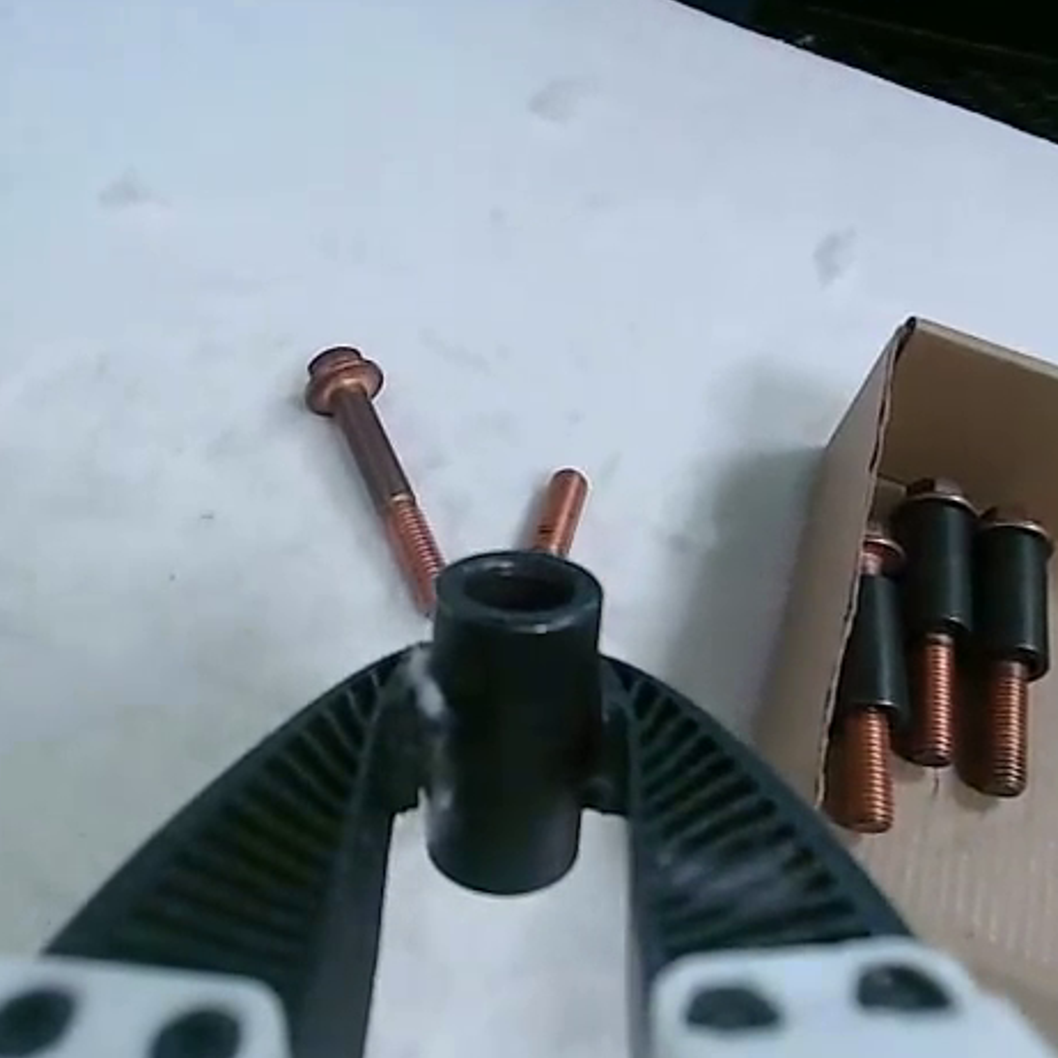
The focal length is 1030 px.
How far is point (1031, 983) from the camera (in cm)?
21.0
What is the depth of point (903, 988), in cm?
7.6
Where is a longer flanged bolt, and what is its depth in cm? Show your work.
Position in the image: (932, 522)
Edges: (932, 480), (932, 765)
Size in the image = 765 - 480 = 285 px
Real size ≈ 7.1 cm
Depth = focal length · real size / size in the image = 1030 · 7.1 / 285 = 25.7 cm
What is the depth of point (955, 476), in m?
0.272
